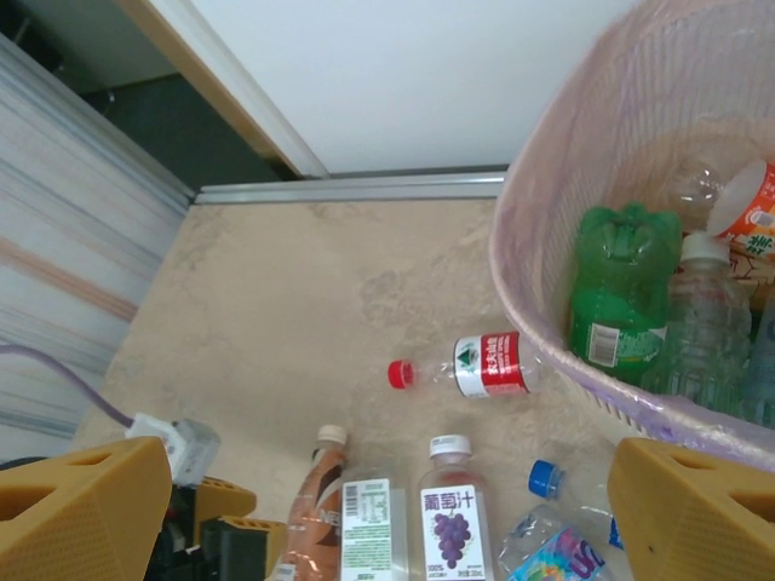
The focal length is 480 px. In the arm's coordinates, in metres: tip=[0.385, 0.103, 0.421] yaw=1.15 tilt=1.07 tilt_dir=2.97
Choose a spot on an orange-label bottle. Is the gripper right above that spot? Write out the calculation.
Orange-label bottle: pixel (751, 211)
Going straight down, the gripper lands at: (571, 549)
Offset right in the picture: about 0.157 m
Offset up in the picture: about 0.183 m
Picture right, in the arm's axes = (cos(yaw), sin(yaw)) = (cos(1.15), sin(1.15)) = (0.408, 0.913)
Picture up, in the arm's axes = (-sin(yaw), cos(yaw)) = (-0.913, 0.408)
Move = offset right * picture right + offset up * picture up = 0.157 * (0.408, 0.913) + 0.183 * (-0.913, 0.408) = (-0.103, 0.218) m
Goal = tip + move = (0.385, 0.103) + (-0.103, 0.218) = (0.282, 0.321) m
Length of the move = sqrt((-0.103)^2 + 0.218^2) = 0.241 m
Lined up (within 0.02 m)? 0.241 >= 0.02, so no
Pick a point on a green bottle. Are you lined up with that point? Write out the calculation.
Green bottle: pixel (618, 286)
Going straight down, the gripper lands at: (571, 549)
Offset right in the picture: about 0.068 m
Offset up in the picture: about 0.139 m
Picture right, in the arm's axes = (cos(yaw), sin(yaw)) = (cos(1.15), sin(1.15)) = (0.408, 0.913)
Picture up, in the arm's axes = (-sin(yaw), cos(yaw)) = (-0.913, 0.408)
Move = offset right * picture right + offset up * picture up = 0.068 * (0.408, 0.913) + 0.139 * (-0.913, 0.408) = (-0.099, 0.119) m
Goal = tip + move = (0.385, 0.103) + (-0.099, 0.119) = (0.286, 0.222) m
Length of the move = sqrt((-0.099)^2 + 0.119^2) = 0.155 m
Lined up (within 0.02 m)? 0.155 >= 0.02, so no
